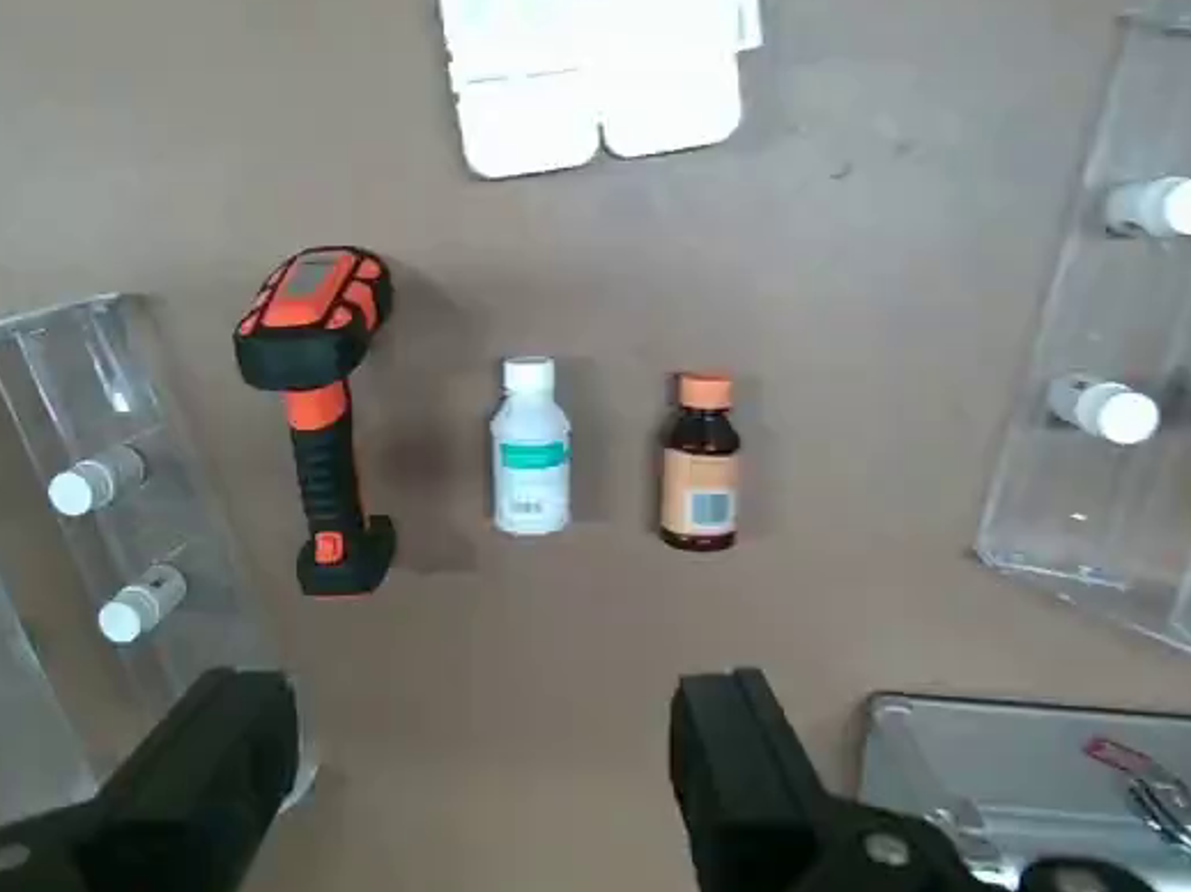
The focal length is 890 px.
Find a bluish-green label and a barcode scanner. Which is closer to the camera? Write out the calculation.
Bluish-green label: at (523, 458), depth ≈ 50.7 cm
Barcode scanner: at (302, 339), depth ≈ 45.1 cm
Compare the depths: 45.1 < 50.7
Answer: barcode scanner
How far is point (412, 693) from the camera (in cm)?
59.8
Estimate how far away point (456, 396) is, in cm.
54.6
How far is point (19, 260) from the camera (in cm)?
55.2
